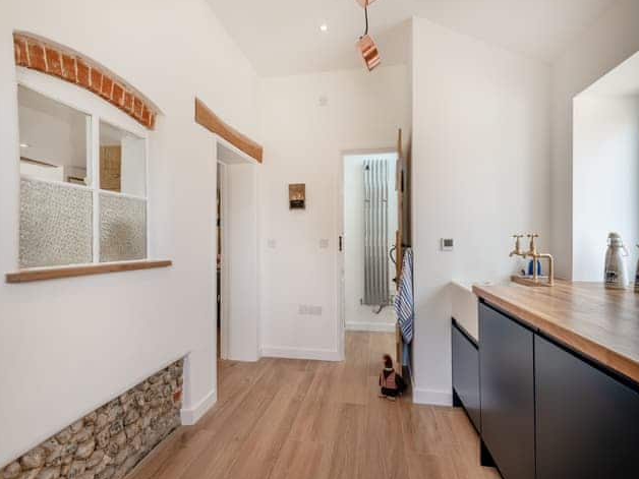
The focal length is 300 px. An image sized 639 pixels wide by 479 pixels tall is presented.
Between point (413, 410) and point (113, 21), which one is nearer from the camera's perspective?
point (113, 21)

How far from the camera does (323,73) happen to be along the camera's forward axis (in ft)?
10.4

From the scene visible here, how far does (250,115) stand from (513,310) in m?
2.86

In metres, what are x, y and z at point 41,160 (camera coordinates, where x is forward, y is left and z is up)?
(1.24, 1.14, 0.33)

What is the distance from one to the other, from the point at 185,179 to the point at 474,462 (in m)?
2.47

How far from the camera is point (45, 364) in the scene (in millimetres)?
1166

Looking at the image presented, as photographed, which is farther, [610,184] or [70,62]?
[610,184]

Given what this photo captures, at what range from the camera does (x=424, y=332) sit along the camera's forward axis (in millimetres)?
2344

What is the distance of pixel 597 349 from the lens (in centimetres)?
76

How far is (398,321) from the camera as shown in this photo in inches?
98.9

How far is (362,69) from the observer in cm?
311

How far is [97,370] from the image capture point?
138 centimetres

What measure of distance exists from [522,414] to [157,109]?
2.38m

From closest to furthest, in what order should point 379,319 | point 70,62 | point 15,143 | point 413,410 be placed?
point 15,143, point 70,62, point 413,410, point 379,319

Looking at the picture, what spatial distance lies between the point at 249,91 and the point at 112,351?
2.63 m

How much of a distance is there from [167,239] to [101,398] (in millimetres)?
880

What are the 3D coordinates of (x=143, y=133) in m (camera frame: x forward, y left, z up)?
(1.79, 1.04, 0.63)

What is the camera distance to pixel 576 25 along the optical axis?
1867mm

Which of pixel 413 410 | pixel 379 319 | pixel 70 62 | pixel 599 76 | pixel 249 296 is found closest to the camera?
pixel 70 62

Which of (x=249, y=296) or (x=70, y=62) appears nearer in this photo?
(x=70, y=62)

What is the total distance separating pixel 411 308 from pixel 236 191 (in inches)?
81.9

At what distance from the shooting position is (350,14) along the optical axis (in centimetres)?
234

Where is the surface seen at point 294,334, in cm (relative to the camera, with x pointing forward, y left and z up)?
(327, 27, -103)
